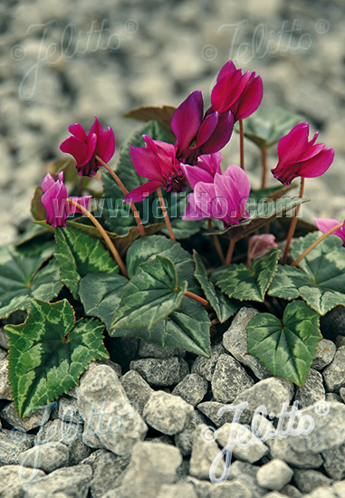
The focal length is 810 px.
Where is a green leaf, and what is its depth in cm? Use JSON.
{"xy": [50, 353], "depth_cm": 33.4}
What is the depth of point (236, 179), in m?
0.322
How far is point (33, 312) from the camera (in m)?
0.334
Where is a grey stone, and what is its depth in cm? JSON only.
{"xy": [110, 412], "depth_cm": 30.7}
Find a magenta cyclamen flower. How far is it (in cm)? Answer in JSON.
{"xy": [199, 129], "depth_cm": 31.7}
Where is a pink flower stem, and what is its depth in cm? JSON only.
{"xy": [292, 225], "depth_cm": 35.0}
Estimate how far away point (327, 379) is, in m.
0.328
